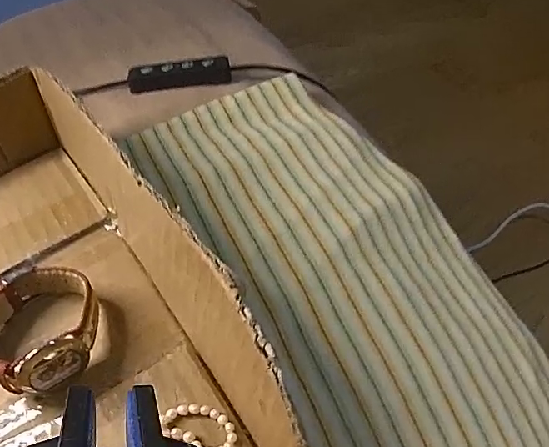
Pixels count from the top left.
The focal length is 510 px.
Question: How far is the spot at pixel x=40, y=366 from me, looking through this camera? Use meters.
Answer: About 0.18m.

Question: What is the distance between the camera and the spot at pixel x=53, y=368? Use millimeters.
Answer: 188mm or so.

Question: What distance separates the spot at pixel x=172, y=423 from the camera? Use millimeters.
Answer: Looks like 186mm.

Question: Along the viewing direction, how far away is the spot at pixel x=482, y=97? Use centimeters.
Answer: 86cm.

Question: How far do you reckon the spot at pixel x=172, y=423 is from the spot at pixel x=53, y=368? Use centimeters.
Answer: Around 5cm, point to point.

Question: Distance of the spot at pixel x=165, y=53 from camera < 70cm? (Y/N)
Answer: Y.

